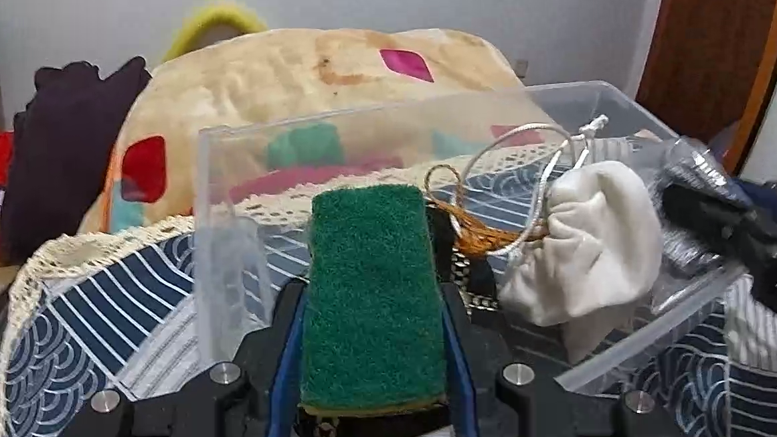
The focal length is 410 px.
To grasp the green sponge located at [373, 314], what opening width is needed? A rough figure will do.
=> It's about 0.04m across.
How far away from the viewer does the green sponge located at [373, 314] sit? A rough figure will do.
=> The green sponge located at [373, 314] sits about 0.10m away.
